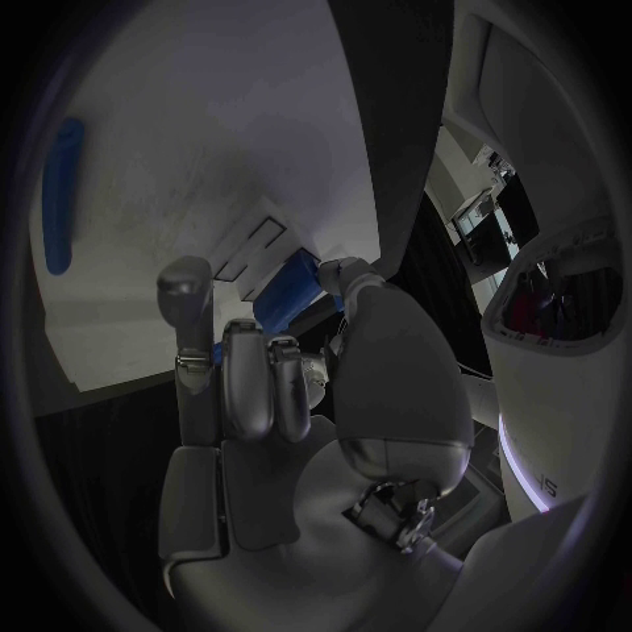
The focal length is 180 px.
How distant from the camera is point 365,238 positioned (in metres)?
0.21

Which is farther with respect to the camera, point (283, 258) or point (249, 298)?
point (249, 298)

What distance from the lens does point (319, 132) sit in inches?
2.83

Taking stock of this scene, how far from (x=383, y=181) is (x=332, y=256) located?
0.305 feet

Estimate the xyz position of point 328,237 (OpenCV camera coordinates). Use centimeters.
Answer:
(1.7, -6.2, 16.9)

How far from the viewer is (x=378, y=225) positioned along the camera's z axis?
0.20m

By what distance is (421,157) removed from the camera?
0.12 metres

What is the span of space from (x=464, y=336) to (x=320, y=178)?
153.3 centimetres

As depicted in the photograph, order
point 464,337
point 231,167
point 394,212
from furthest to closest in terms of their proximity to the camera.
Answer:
point 464,337 > point 394,212 > point 231,167

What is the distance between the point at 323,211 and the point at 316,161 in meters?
0.04

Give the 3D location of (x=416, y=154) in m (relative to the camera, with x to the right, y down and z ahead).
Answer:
(0.093, -0.113, 0.115)

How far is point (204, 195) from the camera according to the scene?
0.07 m

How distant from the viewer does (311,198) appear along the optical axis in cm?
11.2

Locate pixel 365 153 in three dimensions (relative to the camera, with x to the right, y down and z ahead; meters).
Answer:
(0.036, -0.086, 0.096)

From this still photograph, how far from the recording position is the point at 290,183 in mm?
93

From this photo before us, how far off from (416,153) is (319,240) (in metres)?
0.11

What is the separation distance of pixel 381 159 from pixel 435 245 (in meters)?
1.41

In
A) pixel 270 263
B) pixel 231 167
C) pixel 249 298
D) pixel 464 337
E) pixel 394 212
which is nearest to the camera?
pixel 231 167

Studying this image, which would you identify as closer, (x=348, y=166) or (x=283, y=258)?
(x=348, y=166)

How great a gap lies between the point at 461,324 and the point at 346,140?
151.4 centimetres

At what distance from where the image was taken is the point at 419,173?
14.2 cm

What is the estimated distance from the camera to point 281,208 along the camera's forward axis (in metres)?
0.11

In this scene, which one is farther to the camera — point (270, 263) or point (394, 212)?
point (394, 212)
